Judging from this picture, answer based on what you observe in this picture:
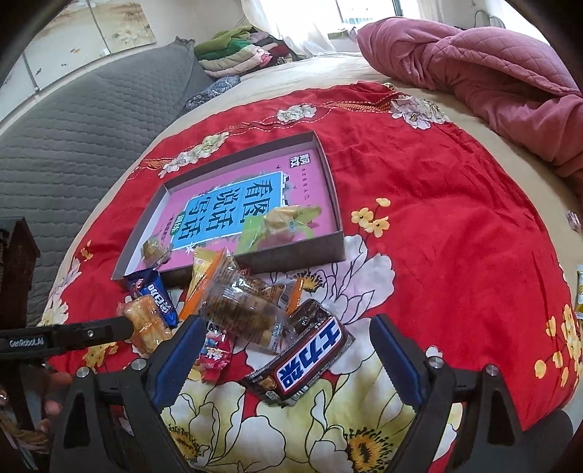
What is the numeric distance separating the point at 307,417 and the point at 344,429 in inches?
1.08

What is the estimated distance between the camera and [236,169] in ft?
1.177

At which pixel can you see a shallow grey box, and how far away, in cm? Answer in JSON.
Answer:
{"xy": [334, 190], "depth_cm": 20.7}

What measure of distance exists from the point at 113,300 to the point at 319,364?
0.947ft

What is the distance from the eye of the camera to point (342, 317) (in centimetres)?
16.5

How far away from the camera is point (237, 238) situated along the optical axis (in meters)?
0.250

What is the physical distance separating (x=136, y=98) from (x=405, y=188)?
49.15 inches

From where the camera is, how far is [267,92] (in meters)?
0.671

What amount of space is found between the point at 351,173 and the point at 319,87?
53.1cm

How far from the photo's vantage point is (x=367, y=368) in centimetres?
13.1

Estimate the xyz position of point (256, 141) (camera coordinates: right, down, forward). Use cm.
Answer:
(-6.2, -21.9, 39.0)

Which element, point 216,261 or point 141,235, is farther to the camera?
point 141,235

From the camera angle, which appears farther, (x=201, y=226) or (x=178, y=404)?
(x=201, y=226)

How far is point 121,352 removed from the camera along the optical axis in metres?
0.192

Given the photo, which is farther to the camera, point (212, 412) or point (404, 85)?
point (404, 85)

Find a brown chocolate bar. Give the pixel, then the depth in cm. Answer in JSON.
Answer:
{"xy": [306, 356], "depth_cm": 13.1}

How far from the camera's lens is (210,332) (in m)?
0.167

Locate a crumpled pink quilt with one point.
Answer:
(492, 68)

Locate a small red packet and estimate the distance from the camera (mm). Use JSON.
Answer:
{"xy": [215, 356], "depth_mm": 157}

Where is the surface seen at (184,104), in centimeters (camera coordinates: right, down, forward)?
(-64.5, -93.4, 104.3)

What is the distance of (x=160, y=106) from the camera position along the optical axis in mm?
867
